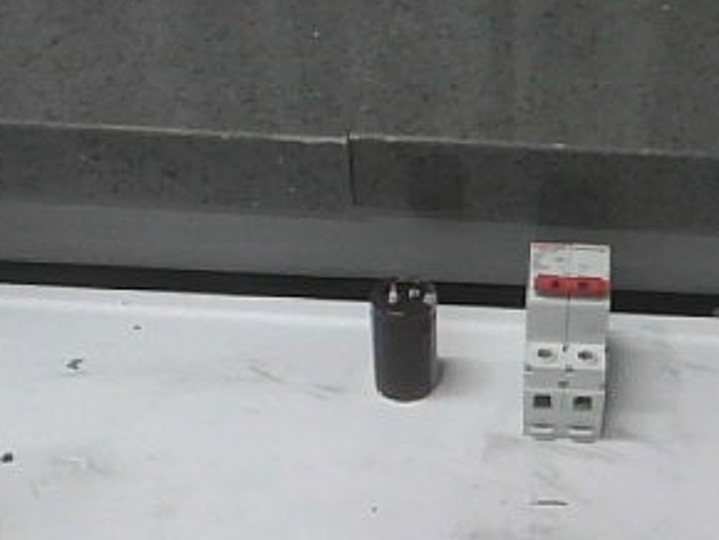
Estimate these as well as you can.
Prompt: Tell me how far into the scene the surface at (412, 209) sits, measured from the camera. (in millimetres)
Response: about 580 millimetres

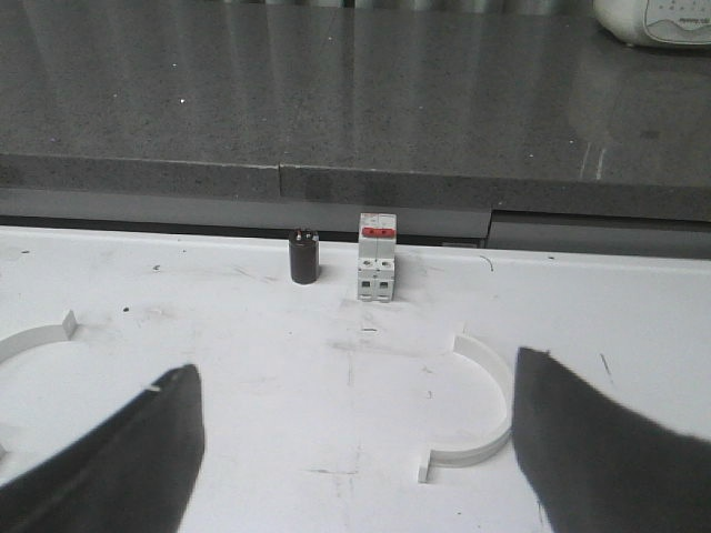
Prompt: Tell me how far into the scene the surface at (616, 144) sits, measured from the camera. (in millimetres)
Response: about 602 millimetres

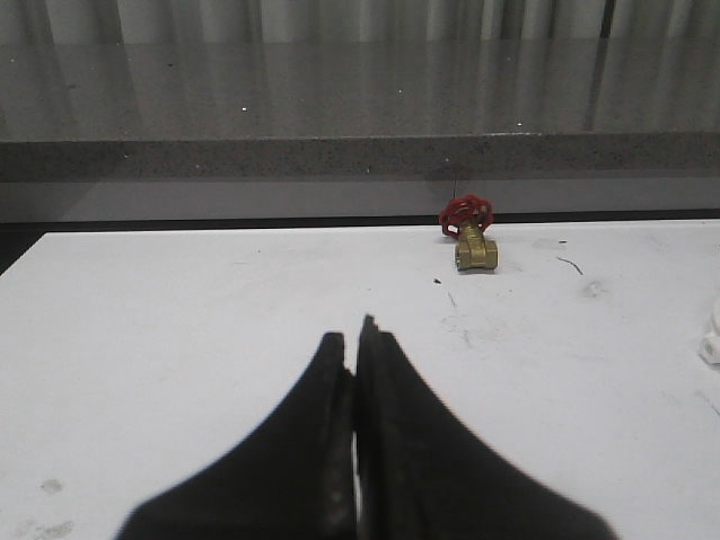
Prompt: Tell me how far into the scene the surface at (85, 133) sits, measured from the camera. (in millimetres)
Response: about 547 millimetres

